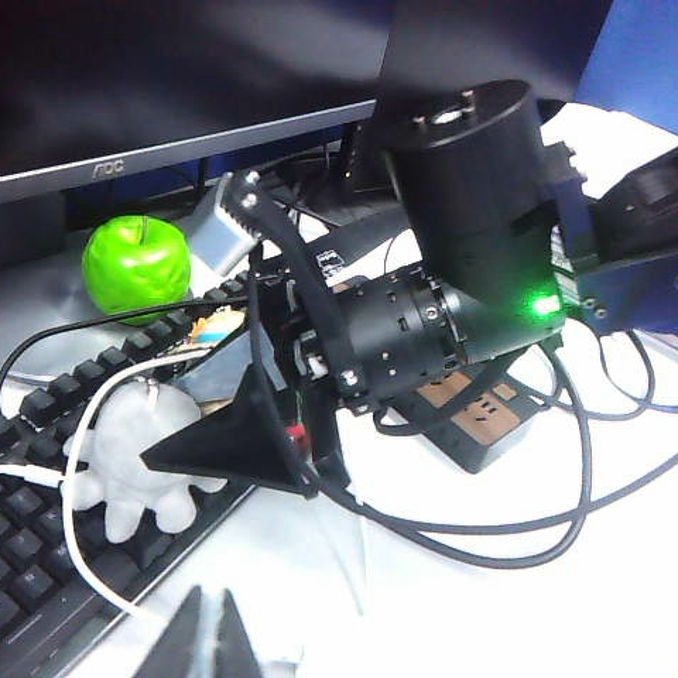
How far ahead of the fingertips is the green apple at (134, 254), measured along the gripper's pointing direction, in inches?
14.4 in
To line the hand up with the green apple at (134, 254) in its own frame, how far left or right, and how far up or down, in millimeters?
94 mm left; 90 mm down
